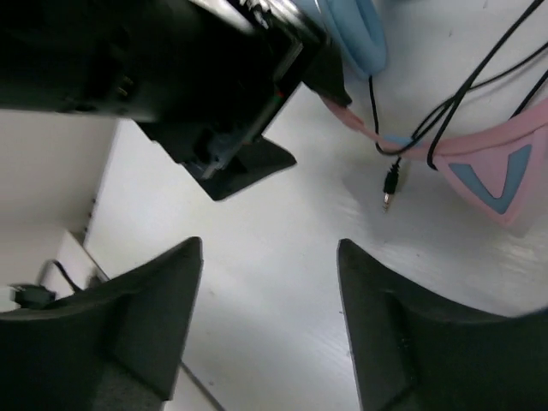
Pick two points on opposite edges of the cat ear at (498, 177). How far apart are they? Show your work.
Physical size ≈ 4.0 cm
Edges: (491, 148), (511, 224)
Size in pixels = √((511 - 491)² + (224 - 148)²) = 79 px
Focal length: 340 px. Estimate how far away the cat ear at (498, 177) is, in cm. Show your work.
Depth = focal length × physical size / size in pixels = 340 × 4.0 / 79 = 17.2 cm
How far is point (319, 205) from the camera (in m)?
0.274
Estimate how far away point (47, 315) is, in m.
0.062
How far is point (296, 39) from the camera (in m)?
0.137
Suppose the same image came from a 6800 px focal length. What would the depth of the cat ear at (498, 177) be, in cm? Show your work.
Depth = focal length × physical size / size in pixels = 6800 × 4.0 / 79 = 344.3 cm
